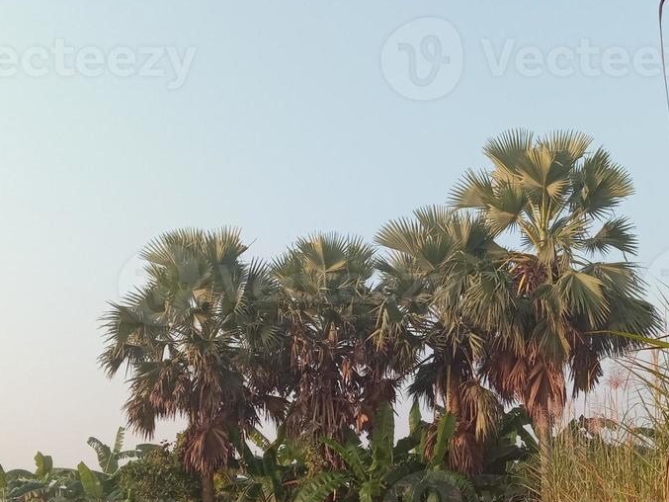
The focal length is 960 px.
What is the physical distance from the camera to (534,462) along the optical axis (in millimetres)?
14696

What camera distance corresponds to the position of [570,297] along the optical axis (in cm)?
1522

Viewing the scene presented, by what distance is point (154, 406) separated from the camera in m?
17.9

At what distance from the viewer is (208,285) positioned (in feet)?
60.5

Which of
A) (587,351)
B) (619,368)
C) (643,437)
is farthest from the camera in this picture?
(587,351)

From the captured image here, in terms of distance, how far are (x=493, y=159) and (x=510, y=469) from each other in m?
5.55

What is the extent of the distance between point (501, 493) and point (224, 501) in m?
5.20

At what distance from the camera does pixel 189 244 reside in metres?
19.0

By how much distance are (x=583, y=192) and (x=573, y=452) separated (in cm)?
715

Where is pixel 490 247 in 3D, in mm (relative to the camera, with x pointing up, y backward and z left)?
(59, -16972, -2775)

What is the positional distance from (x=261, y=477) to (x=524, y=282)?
233 inches

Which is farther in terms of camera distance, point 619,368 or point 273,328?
point 273,328

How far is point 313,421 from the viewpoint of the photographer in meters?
17.2

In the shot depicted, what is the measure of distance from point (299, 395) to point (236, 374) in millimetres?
1220

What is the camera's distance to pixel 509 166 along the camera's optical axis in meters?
17.2

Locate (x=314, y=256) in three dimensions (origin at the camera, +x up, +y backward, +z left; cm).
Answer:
(-12, -1881, 37)

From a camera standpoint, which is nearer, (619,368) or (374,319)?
(619,368)

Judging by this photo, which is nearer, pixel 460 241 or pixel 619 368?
pixel 619 368

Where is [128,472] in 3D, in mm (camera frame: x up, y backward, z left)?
(-4122, -17941, 3799)

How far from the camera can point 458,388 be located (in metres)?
16.7

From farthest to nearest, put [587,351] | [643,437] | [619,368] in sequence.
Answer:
[587,351]
[619,368]
[643,437]

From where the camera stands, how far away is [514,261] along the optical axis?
16536 mm

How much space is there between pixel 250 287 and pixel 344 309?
2.03 meters
